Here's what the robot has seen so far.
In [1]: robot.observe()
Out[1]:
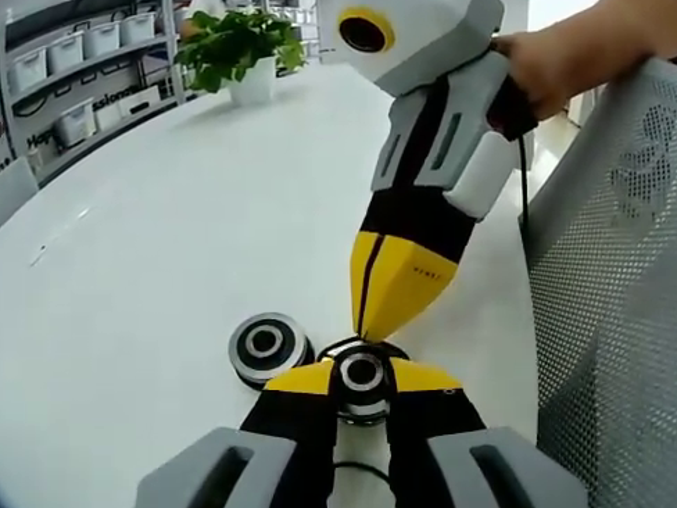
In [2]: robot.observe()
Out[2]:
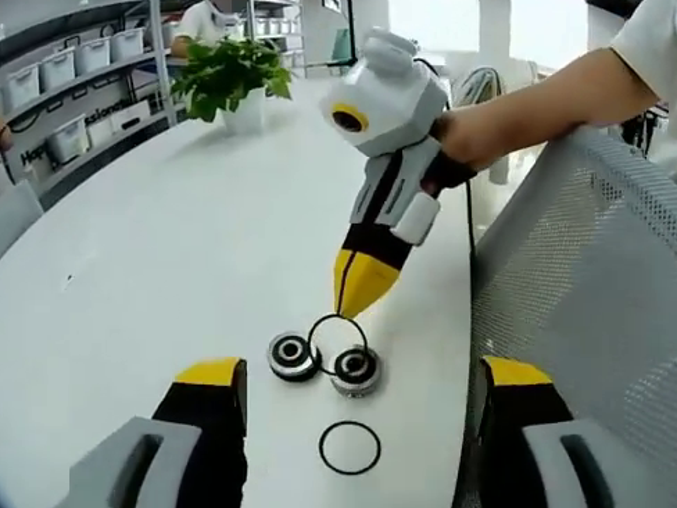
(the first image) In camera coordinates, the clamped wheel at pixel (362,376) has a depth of 12.9 cm.
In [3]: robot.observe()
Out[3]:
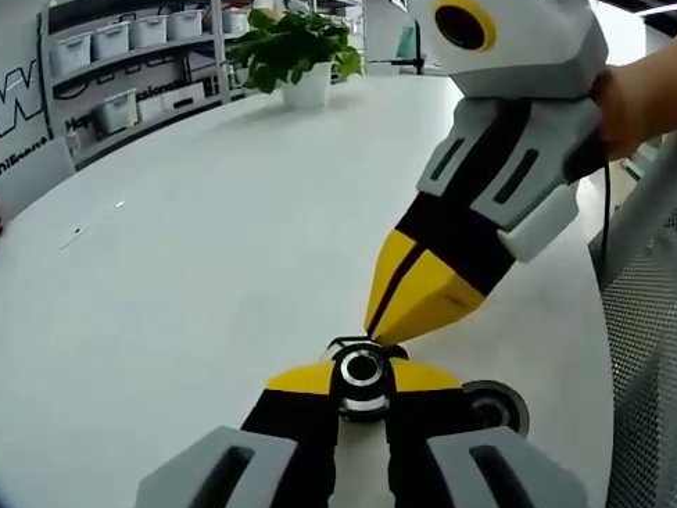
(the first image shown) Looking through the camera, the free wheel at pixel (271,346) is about 14.4 cm away.
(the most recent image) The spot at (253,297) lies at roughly 19.9 cm from the camera.
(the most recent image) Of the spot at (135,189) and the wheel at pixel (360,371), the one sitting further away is the spot at (135,189).
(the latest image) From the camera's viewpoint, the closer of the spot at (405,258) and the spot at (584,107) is the spot at (584,107).
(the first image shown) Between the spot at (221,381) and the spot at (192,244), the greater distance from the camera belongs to the spot at (192,244).
